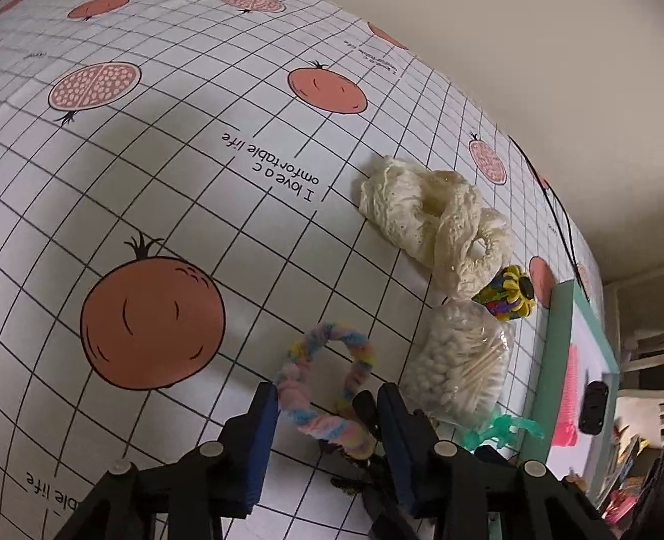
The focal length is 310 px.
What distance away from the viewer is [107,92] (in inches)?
5.59

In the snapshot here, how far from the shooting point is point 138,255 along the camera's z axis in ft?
0.410

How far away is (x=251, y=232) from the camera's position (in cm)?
15.4

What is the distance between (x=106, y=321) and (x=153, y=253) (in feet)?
0.127

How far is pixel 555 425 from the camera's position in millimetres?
181

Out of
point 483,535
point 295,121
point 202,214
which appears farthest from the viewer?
point 295,121

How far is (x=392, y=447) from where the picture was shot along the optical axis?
0.264ft

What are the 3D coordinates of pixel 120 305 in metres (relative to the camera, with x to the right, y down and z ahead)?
(-0.094, 0.013, 0.114)

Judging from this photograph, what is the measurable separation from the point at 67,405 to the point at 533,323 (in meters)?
0.347

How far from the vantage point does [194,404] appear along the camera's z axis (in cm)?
11.5

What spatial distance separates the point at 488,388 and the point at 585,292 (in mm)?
346

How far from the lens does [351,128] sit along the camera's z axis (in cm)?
21.6

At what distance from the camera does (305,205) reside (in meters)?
0.174

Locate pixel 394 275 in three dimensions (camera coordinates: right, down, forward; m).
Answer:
(0.038, 0.003, 0.185)

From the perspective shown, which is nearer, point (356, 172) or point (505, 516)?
point (505, 516)

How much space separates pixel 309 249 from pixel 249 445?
111 mm

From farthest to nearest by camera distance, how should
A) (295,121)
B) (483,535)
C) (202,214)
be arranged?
(295,121) → (202,214) → (483,535)

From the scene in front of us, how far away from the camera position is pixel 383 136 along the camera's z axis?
0.750ft

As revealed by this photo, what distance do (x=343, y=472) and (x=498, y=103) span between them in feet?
1.585

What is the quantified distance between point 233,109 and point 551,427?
0.337 metres

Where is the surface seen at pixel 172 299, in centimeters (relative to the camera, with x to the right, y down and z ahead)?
(-7.2, 1.2, 12.6)

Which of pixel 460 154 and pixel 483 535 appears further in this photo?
pixel 460 154

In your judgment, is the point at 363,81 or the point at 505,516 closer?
the point at 505,516
